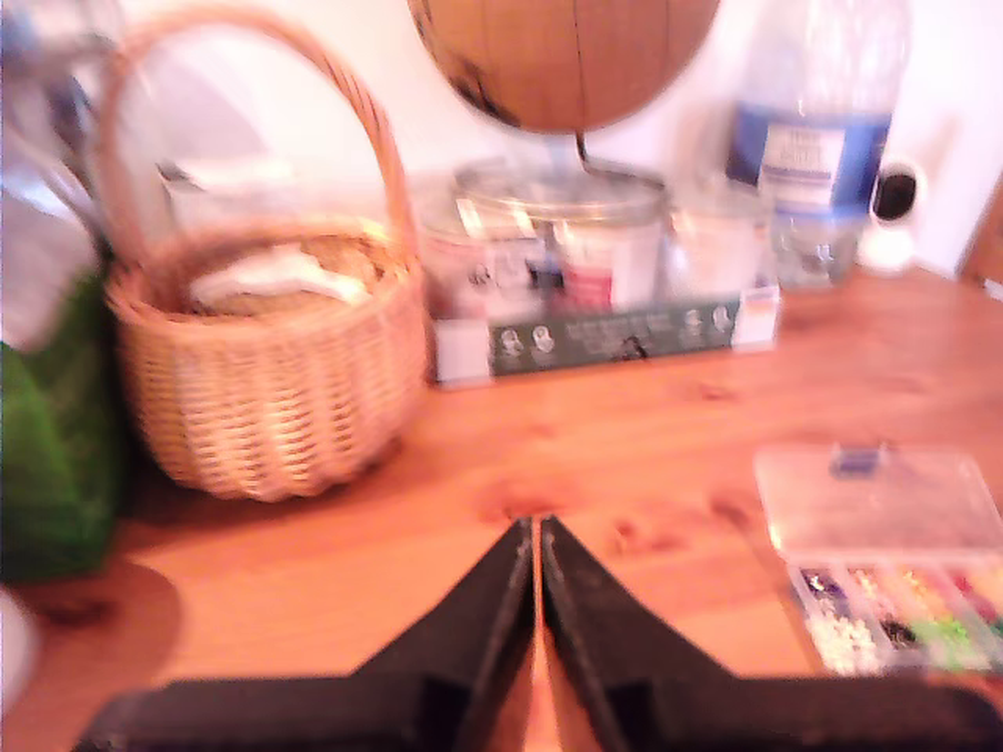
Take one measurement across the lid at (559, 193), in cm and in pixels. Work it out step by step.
Real size ≈ 18.5 cm
Edges: (459, 186), (665, 201)
Size in pixels = sqrt((665 - 459)^2 + (201 - 186)^2) = 207 px
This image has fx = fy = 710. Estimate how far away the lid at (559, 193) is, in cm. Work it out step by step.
Distance = focal length * real size / size in pixels = 710 * 18.5 / 207 = 63.5 cm
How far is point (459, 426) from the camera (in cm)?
50.9
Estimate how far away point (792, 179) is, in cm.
71.9
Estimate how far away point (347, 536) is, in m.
0.404
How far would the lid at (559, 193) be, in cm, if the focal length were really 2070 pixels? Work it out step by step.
Distance = focal length * real size / size in pixels = 2070 * 18.5 / 207 = 185.0 cm
